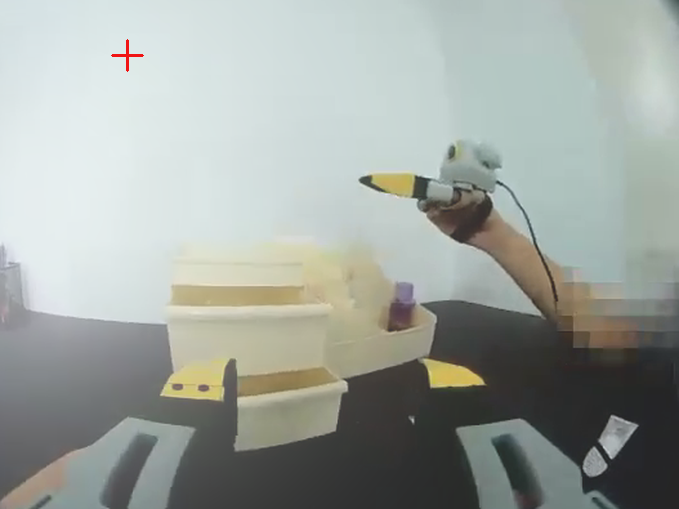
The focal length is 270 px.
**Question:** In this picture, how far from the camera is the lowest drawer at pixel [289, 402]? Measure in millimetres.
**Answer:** 177 mm.

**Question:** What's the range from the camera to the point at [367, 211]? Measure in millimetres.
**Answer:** 591 mm.

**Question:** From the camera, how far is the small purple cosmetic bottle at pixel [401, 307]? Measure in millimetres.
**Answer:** 384 mm.

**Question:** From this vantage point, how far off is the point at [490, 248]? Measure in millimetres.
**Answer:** 342 mm.

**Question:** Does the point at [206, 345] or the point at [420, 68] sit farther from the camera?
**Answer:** The point at [420, 68].

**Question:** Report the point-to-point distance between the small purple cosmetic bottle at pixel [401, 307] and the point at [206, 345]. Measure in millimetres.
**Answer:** 281 mm.

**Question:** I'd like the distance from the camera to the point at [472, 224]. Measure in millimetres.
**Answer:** 337 mm.

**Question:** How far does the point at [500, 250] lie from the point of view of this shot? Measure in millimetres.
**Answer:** 336 mm.

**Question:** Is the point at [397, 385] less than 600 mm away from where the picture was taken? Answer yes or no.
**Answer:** Yes.

